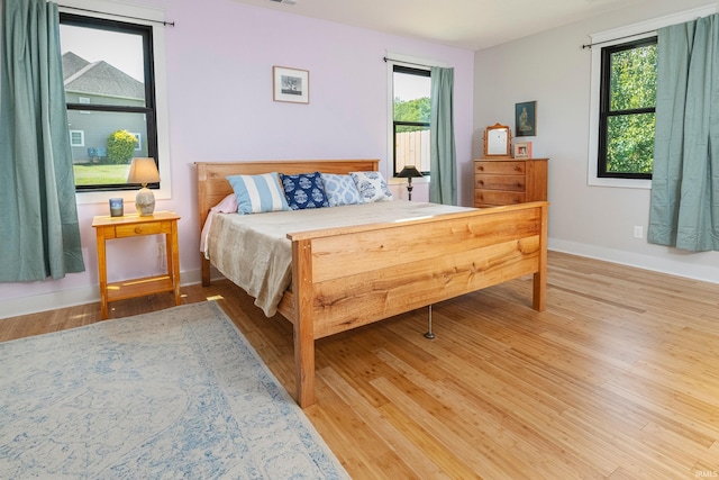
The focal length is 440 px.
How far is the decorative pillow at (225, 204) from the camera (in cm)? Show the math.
Edge pixels: (210, 208), (237, 208)
Physical span ≈ 21.9 cm
Span in pixels = 237 − 210 = 27 px
Distance from the camera = focal length × physical span ÷ span in pixels = 440 × 21.9 ÷ 27 = 356.9 cm
